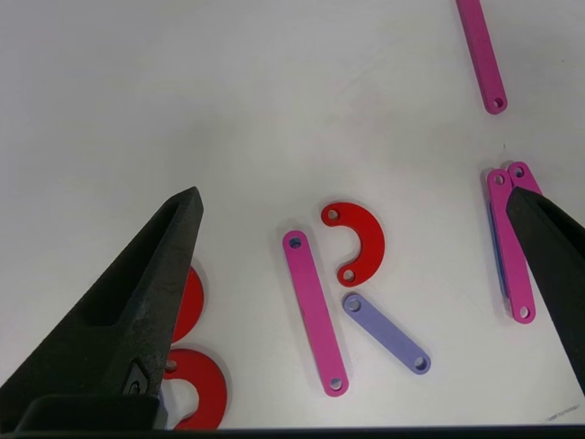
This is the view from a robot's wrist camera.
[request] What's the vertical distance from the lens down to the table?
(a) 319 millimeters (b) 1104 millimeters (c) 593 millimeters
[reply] (a)
